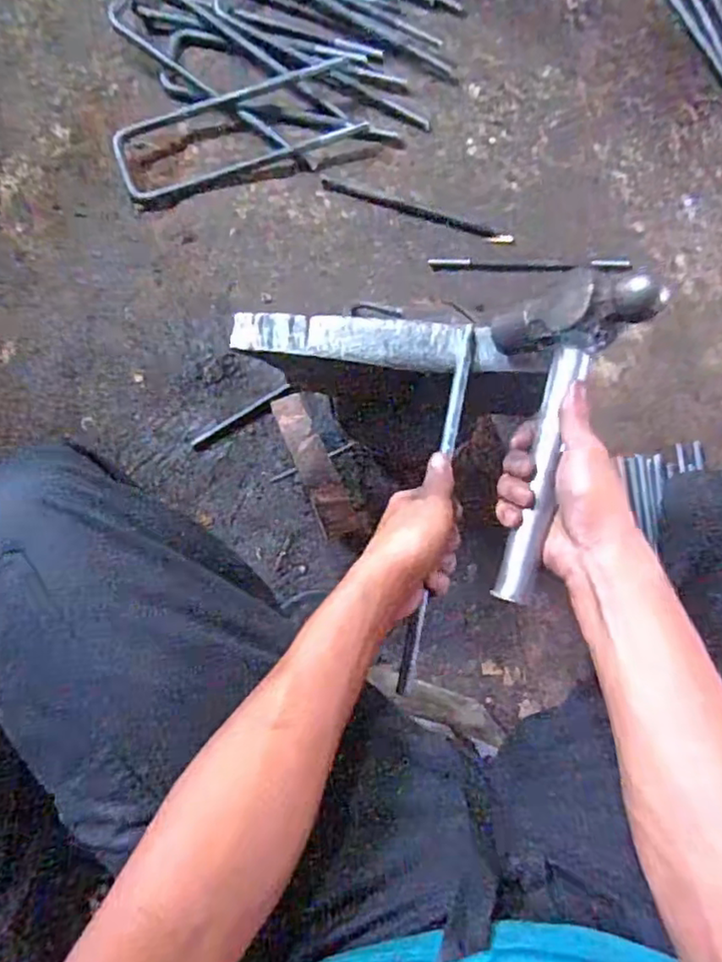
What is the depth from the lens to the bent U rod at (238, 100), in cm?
94.6
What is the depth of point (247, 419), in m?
0.887
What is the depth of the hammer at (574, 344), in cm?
46.1
